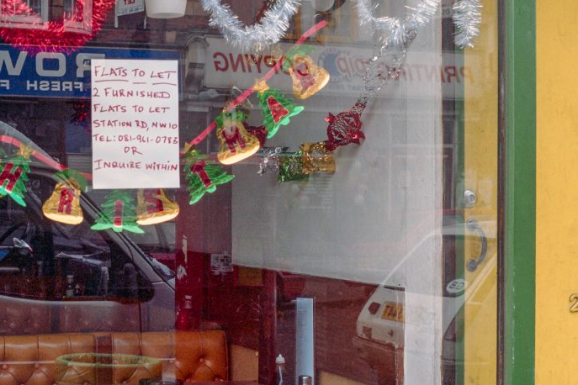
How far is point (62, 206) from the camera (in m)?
5.25
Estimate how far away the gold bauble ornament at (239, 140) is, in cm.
521.1
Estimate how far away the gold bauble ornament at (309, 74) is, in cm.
512.9
